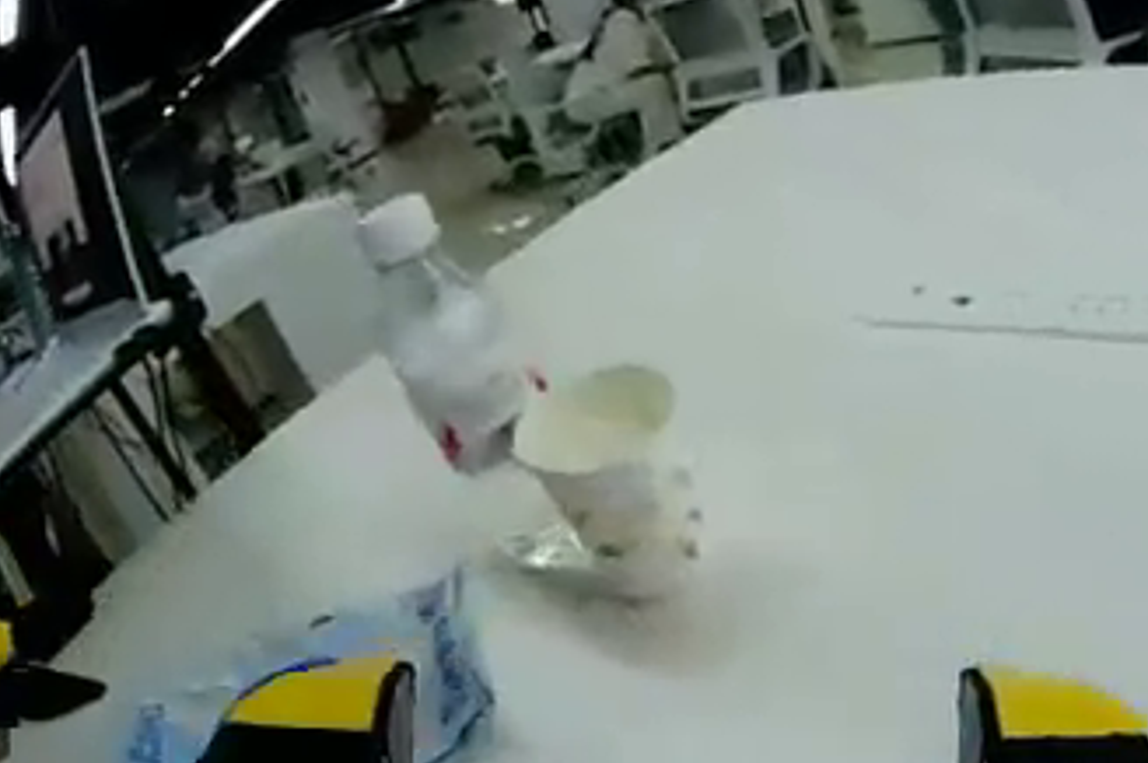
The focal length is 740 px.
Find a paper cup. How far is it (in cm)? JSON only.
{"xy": [593, 439], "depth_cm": 27.4}
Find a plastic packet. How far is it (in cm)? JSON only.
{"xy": [421, 624], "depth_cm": 30.3}
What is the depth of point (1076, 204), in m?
0.48
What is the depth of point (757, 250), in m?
0.58
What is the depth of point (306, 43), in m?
4.61
